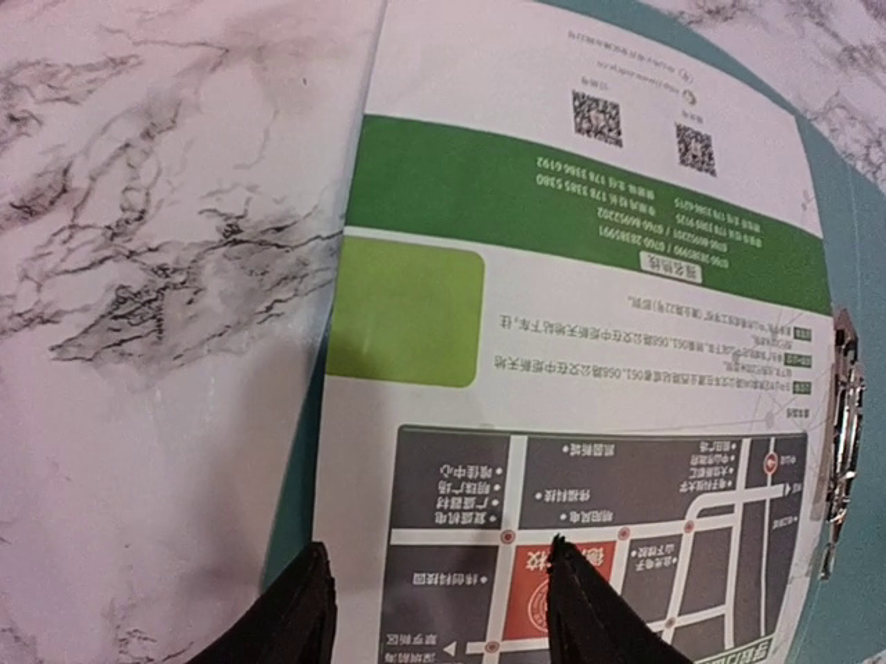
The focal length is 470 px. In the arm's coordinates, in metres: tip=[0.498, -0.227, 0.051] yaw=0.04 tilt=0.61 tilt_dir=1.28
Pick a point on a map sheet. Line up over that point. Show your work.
Map sheet: at (582, 317)
Where the gripper would land: (415, 529)
Error right in the picture ≈ 0.053 m
Error up in the picture ≈ 0.062 m
Picture right, in the arm's axes = (cos(yaw), sin(yaw)) = (cos(0.04), sin(0.04)) = (0.999, 0.040)
Picture up, in the arm's axes = (-sin(yaw), cos(yaw)) = (-0.040, 0.999)
Move = error right × picture right + error up × picture up = 0.053 × (0.999, 0.040) + 0.062 × (-0.040, 0.999) = (0.050, 0.064) m
Goal = tip + move = (0.498, -0.227) + (0.050, 0.064) = (0.548, -0.163) m
Distance to move = √(0.050² + 0.064²) = 0.081 m
Lined up before moving (within 0.02 m)? 0.081 ≥ 0.02, so no
